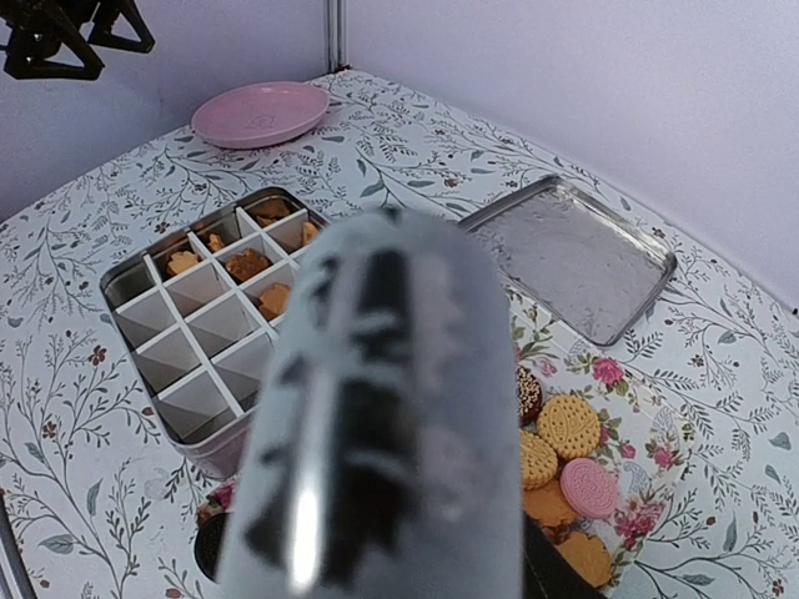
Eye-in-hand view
Panning which way, left or right, would be a mistake if you want the round golden cookie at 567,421 centred in the shot?
[A] right
[B] left
[B] left

If the camera had to face the round golden cookie squarely, which way would it rotate, left or right?
[A] left
[B] right
[B] right

Which side of the image centre is crowded by the metal tray at 583,261, right or left?
[A] left
[B] right
[B] right

